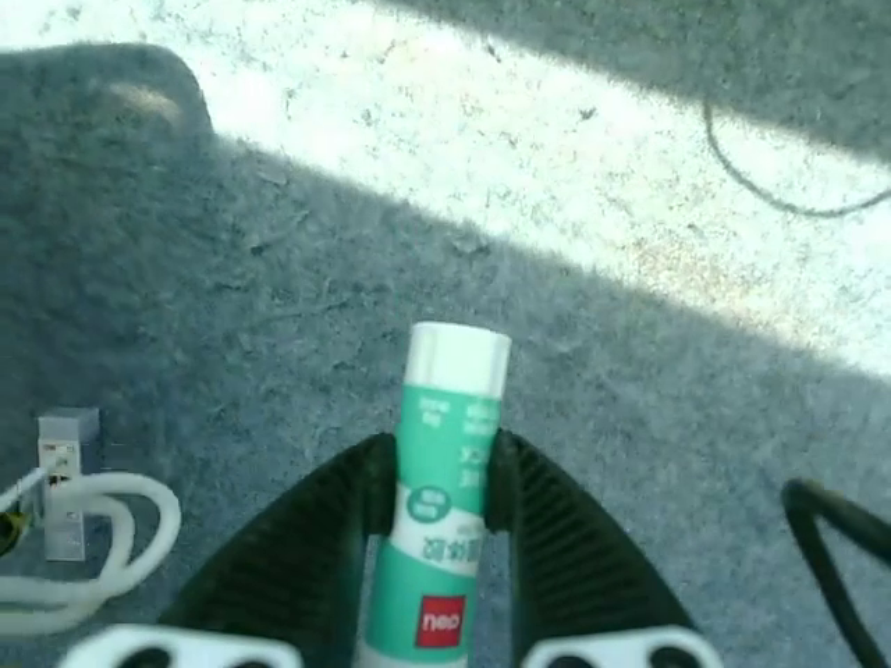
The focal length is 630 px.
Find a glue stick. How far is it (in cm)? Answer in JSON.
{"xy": [451, 404], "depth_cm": 12.1}
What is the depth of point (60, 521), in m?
0.242
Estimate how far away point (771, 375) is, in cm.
23.9
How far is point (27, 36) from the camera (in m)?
0.228
